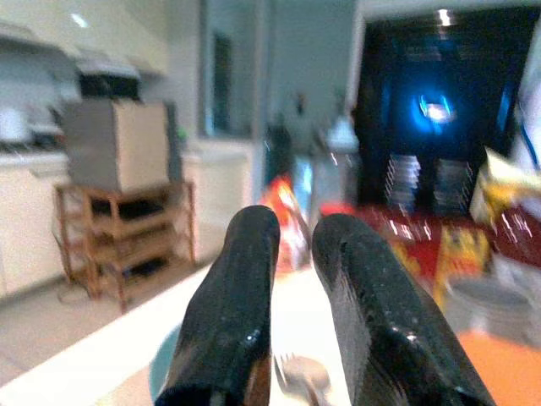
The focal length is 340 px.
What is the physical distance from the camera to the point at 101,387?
1.010ft

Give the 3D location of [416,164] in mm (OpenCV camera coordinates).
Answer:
(266, -63, 622)

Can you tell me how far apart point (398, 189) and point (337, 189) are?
4.85 inches

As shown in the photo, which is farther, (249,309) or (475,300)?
(475,300)

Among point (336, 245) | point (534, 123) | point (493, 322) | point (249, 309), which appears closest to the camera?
point (249, 309)

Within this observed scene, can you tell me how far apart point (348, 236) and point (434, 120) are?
0.602 m

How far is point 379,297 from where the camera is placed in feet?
0.201

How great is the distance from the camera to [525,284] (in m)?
0.385

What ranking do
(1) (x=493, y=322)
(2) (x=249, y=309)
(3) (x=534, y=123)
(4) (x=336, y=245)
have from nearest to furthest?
(2) (x=249, y=309), (4) (x=336, y=245), (1) (x=493, y=322), (3) (x=534, y=123)

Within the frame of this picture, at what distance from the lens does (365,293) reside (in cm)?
6.4

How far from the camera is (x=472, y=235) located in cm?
42.5

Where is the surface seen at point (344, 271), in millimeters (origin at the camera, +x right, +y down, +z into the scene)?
(16, 16, 73)

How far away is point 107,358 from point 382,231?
362mm

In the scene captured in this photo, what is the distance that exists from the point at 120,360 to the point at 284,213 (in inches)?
11.56

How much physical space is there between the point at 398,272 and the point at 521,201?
46.1 cm

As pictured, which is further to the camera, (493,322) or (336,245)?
(493,322)

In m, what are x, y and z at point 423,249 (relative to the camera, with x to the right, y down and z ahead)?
(0.202, 0.066, 0.447)

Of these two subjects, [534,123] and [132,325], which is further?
[534,123]

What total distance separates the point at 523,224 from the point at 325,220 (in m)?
0.419

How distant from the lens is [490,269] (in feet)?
1.364

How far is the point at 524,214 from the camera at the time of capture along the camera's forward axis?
408mm

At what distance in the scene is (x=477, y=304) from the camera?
34.6cm

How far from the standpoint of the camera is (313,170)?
641 millimetres
